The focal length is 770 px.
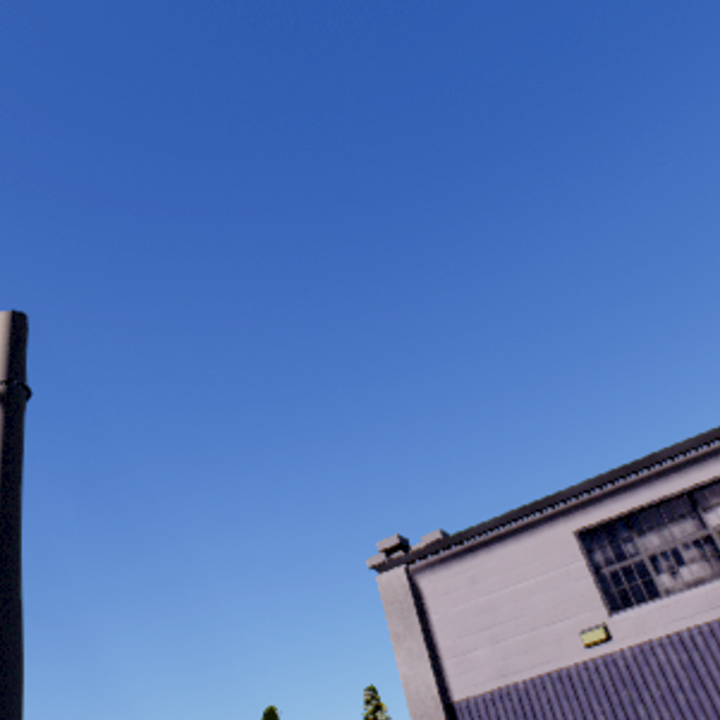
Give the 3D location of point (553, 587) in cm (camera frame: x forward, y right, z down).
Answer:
(1582, 339, 395)

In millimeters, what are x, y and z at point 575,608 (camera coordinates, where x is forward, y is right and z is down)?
(15523, 3677, 4223)

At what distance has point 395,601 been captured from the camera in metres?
17.1

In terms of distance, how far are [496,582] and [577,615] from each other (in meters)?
1.57

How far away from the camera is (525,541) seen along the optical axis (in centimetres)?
1632

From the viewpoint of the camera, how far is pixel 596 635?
15045mm

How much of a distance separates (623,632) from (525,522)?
241 cm

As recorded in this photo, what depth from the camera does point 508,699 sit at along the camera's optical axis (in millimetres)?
15633

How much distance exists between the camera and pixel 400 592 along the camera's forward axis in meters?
17.1

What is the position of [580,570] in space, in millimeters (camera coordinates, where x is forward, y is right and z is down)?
(15673, 3837, 3606)

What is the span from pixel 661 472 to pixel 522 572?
3213mm

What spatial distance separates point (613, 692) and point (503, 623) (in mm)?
2083

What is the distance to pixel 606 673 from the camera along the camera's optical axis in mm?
14978

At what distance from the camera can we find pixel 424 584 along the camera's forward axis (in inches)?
672

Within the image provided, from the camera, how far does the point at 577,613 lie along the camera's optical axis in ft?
50.8

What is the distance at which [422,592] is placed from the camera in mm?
17058
